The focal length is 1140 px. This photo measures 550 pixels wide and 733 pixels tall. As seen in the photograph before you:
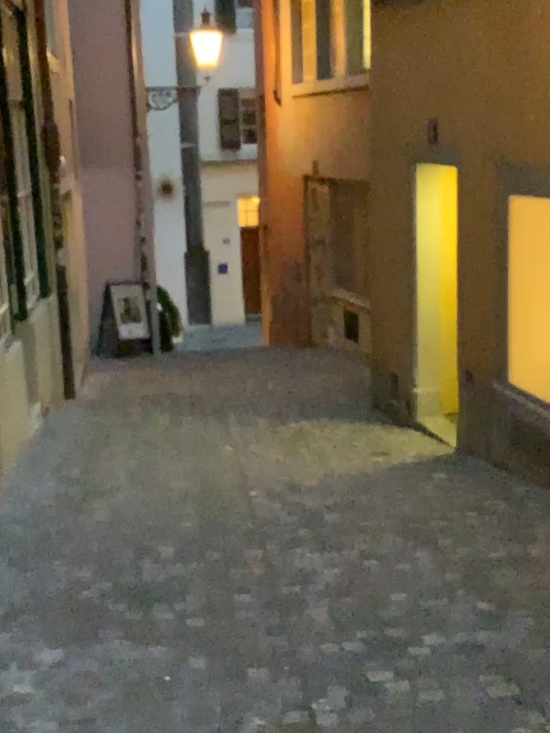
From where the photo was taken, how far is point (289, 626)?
158 inches

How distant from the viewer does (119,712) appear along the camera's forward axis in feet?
10.7

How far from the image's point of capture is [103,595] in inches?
172

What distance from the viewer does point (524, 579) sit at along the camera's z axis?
14.6 feet

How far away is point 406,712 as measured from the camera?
3278mm

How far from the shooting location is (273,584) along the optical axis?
4.49 meters

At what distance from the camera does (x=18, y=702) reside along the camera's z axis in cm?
331
